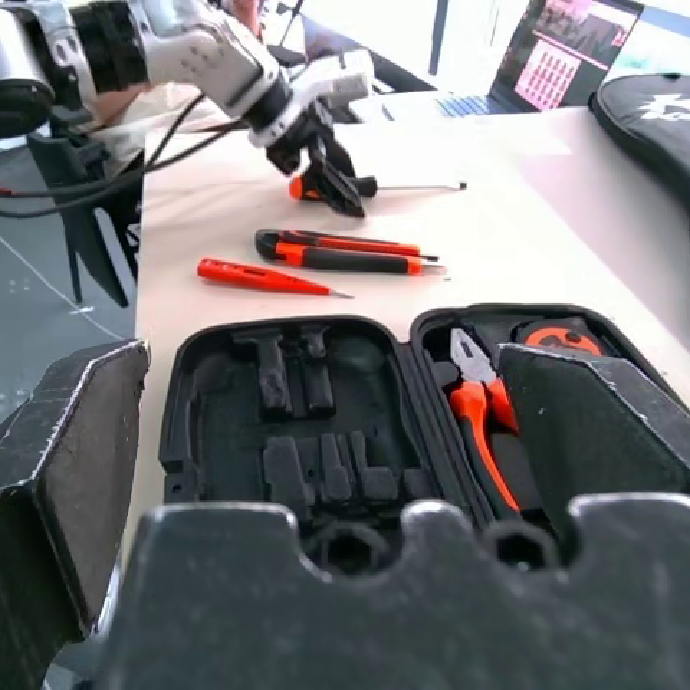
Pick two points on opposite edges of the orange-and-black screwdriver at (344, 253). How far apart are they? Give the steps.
Real size ≈ 14.9 cm
Opposite edges: (255, 243), (438, 265)
Size in pixels = √((438 − 255)² + (265 − 243)²) = 184 px
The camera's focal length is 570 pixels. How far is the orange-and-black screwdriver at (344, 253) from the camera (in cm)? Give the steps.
Distance = focal length × real size / size in pixels = 570 × 14.9 / 184 = 46.2 cm
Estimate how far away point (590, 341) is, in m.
0.361
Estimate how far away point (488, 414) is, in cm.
32.0
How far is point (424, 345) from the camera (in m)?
0.370
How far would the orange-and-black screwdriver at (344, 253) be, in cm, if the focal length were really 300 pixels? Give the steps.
Distance = focal length × real size / size in pixels = 300 × 14.9 / 184 = 24.3 cm
